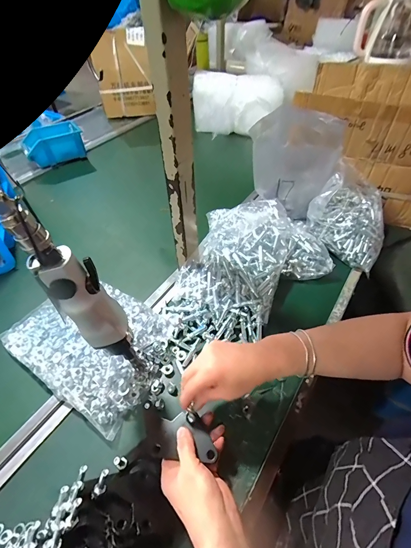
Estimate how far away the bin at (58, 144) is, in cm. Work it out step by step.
Endpoints: (24, 151), (82, 138)
True span: about 19.4 cm
Span in pixels = sqrt((82 - 24)^2 + (151 - 138)^2) = 59 px
Focal length: about 290 px
Depth = focal length * true span / span in pixels = 290 * 19.4 / 59 = 95.4 cm
